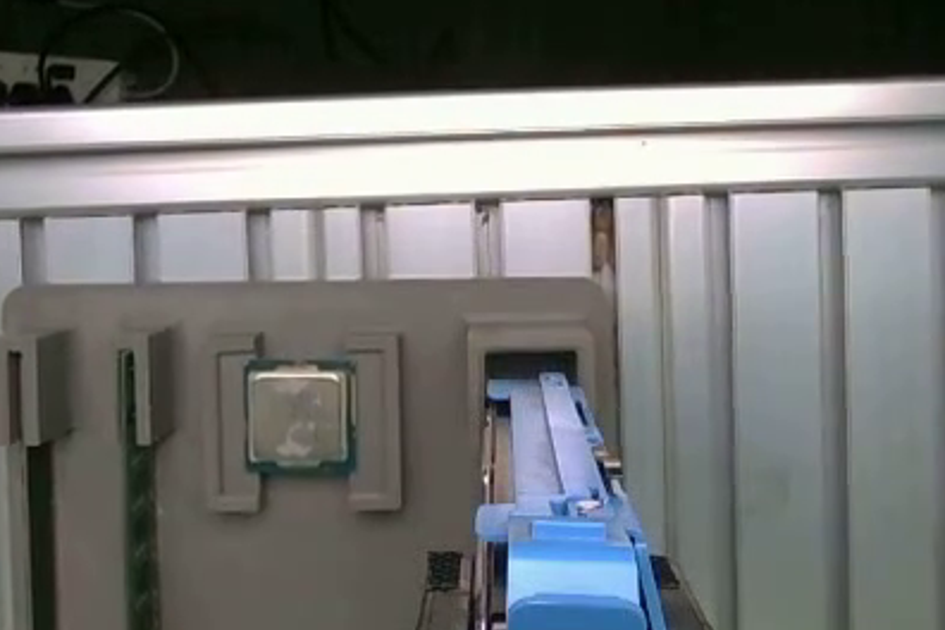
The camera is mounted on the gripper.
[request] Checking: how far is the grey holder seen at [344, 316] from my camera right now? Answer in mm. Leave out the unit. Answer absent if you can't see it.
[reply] 317
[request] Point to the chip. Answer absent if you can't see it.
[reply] [299, 418]
